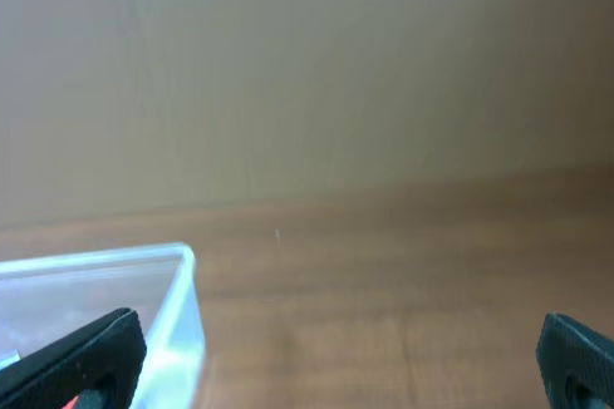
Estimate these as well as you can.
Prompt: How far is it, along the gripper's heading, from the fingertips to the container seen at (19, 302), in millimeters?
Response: 197 millimeters

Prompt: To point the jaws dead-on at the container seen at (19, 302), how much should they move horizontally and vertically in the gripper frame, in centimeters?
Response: 27.6 centimeters to the left; 16.7 centimeters down

